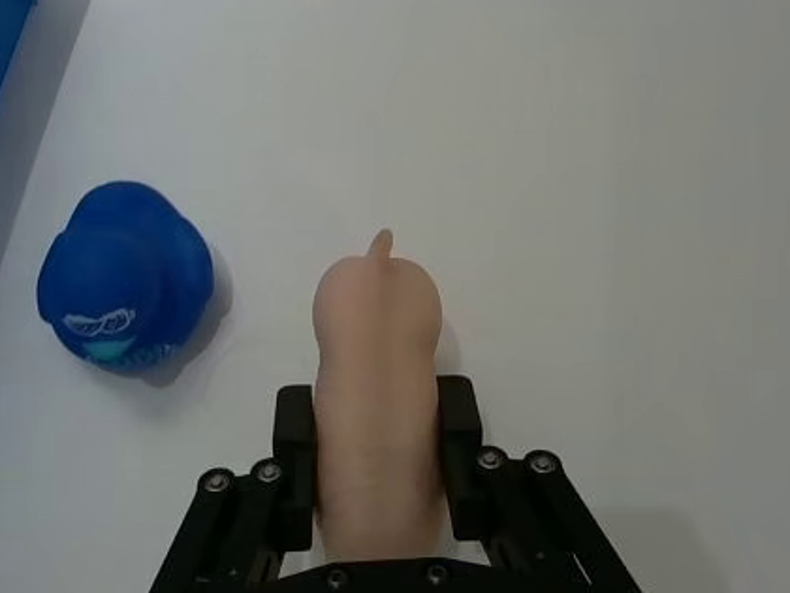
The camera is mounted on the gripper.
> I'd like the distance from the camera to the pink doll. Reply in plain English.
Maybe 7 in.
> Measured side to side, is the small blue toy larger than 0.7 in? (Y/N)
Y
